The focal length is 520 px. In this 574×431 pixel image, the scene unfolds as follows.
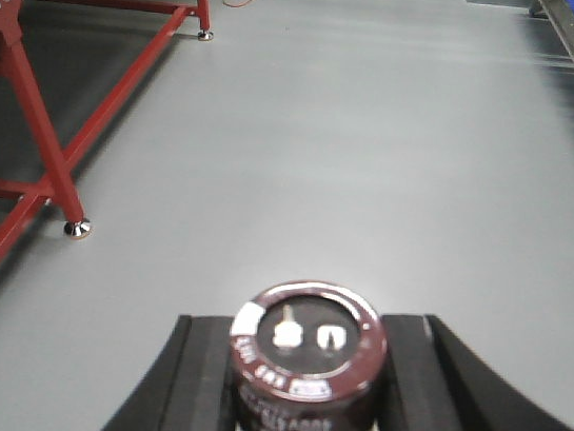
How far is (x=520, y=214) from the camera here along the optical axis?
169.9cm

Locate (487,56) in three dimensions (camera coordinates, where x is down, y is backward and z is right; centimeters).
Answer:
(-76.1, -247.2, 95.5)

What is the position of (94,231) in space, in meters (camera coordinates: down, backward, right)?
(0.048, -1.621, -0.585)

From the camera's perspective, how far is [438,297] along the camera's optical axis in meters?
1.460

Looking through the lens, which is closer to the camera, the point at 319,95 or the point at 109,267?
the point at 109,267

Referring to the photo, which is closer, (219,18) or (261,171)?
(261,171)

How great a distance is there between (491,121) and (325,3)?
127.5 centimetres

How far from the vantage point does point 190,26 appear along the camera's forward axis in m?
2.626

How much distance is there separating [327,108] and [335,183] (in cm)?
46.9

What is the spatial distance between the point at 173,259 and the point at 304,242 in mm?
393

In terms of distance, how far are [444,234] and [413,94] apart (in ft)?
2.705

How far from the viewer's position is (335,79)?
229.3 cm

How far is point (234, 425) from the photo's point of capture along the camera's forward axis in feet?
0.352

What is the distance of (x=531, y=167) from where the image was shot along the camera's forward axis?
6.157 feet

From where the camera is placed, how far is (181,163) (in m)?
1.861

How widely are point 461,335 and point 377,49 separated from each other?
159.3 centimetres

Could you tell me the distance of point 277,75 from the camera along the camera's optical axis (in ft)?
7.589

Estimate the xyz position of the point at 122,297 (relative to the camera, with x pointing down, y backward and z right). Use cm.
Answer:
(22.4, -144.8, -44.6)

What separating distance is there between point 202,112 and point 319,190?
638 mm

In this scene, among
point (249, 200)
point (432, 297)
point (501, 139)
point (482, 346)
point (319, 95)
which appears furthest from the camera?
point (319, 95)

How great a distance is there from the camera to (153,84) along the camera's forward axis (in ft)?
7.312

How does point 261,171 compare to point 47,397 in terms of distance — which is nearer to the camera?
point 47,397

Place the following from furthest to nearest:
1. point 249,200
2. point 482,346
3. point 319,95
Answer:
point 319,95 → point 249,200 → point 482,346
